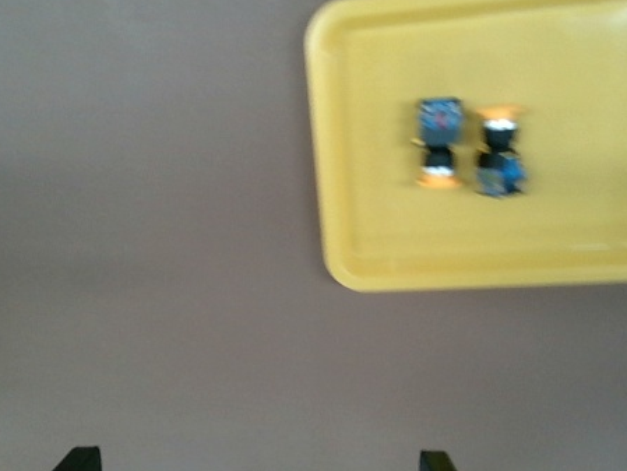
How much distance lies between the surface at (273, 196) and the surface at (564, 259), point to point, in cm?
Looks like 28.9 cm.
From where this photo was taken, how far away is the surface at (349, 171), in cm?
About 52.8 cm.
What is the Euclidean distance between the surface at (542, 406) and the surface at (387, 123), in cm?
It comes to 34.7 cm.
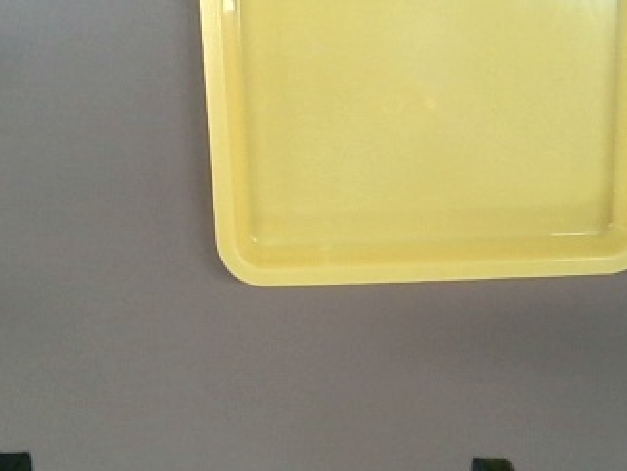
How much distance lies between the surface at (202, 312) and the surface at (495, 37), point to point, in cm?
Looks like 31.2 cm.
From where this photo was taken, how far away is the surface at (14, 281), in cm?
About 59.9 cm.
What is the Euclidean distance between the surface at (512, 45) and the surface at (54, 110), in cm?
It comes to 35.0 cm.
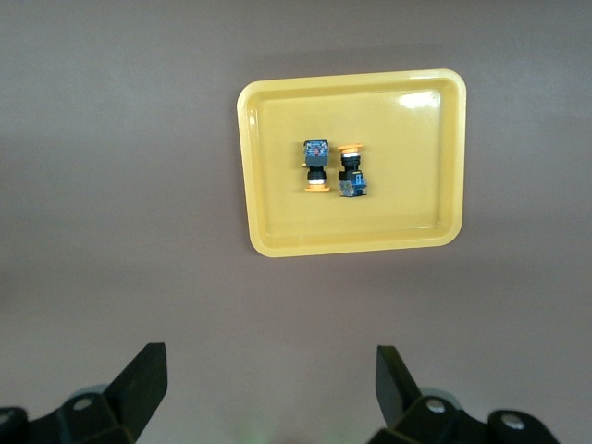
How much distance lies between the surface at (120, 196) and the surface at (226, 183), point to point, in cm?
Looks like 17.1 cm.
From where this photo was taken, how far away is the surface at (226, 183), in cm?
About 56.6 cm.
What is the Euclidean distance between the surface at (245, 242) and the surface at (394, 399), in cm?
It comes to 48.5 cm.
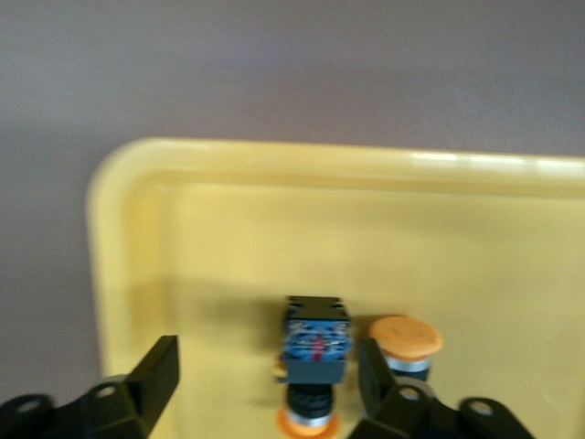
How much distance lies between the surface at (455, 27) and the surface at (12, 185), point to point, in cm?
Looks like 25.0 cm.
From where this photo was taken, how far away is the surface at (238, 80), in cm?
About 18.3 cm.
What is the Euclidean distance between the surface at (272, 38) and the surface at (67, 336), in cm?
It comes to 20.9 cm.
